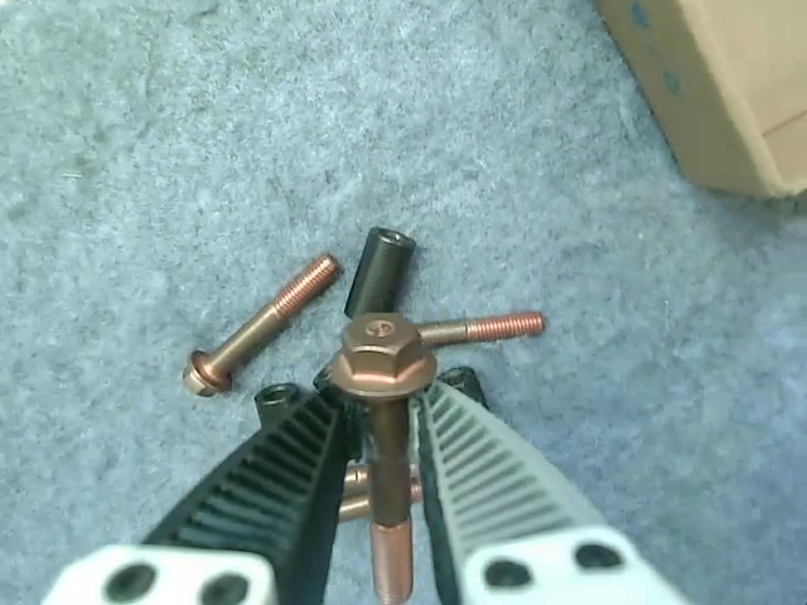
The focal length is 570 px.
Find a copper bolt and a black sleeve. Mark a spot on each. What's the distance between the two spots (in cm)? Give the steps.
Copper bolt: pixel (387, 358), depth ≈ 10.4 cm
Black sleeve: pixel (378, 270), depth ≈ 20.3 cm
Gap in the image plane ≈ 2.3 cm
Depth gap = 20.3 - 10.4 = 9.9 cm
Total distance = √(gap in the image plane² + depth gap²) = √(2.3² + 9.9²) = 10.2 cm
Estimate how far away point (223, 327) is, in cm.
22.7
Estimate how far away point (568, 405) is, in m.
0.23
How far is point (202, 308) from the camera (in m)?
0.23
